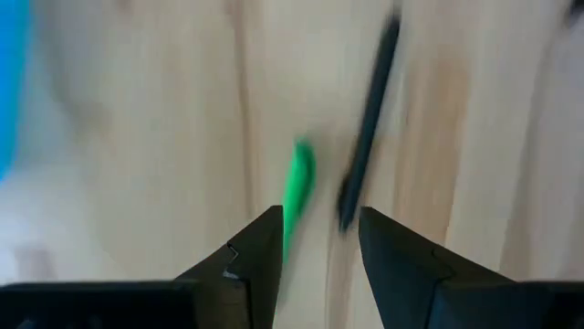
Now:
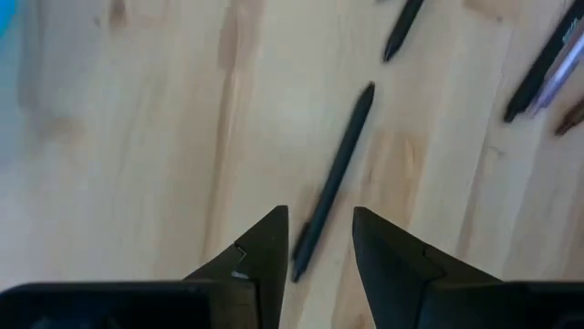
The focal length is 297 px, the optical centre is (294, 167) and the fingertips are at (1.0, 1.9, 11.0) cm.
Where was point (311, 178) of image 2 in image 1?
[343, 125]
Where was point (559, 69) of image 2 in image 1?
out of view
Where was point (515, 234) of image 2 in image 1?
out of view
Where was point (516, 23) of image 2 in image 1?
out of view
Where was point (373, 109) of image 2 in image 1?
[401, 41]
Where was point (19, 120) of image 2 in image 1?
[53, 114]
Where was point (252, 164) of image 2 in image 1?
[278, 120]
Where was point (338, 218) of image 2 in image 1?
[379, 164]
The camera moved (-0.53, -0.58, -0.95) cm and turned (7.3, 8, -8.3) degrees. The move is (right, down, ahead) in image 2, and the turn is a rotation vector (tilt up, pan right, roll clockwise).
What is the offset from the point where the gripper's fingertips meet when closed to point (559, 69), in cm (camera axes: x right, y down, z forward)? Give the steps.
Match in image 1: out of view, so can't triangulate
Estimated depth ≈ 21.8 cm
Right of the camera ≈ 19.8 cm
Down from the camera ≈ -7.3 cm
From the fingertips = (right, down, depth) - fingertips = (19.8, -7.3, 21.8) - (1.0, 1.9, 11.0) = (18.8, -9.2, 10.8) cm
Would closing now pinch that exact spot? no
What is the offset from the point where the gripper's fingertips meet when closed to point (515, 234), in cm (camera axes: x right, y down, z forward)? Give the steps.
Match in image 1: out of view, so can't triangulate
Estimated depth ≈ 23.1 cm
Right of the camera ≈ 17.4 cm
Down from the camera ≈ 5.3 cm
From the fingertips = (right, down, depth) - fingertips = (17.4, 5.3, 23.1) - (1.0, 1.9, 11.0) = (16.4, 3.4, 12.1) cm
Would closing now pinch that exact spot? no
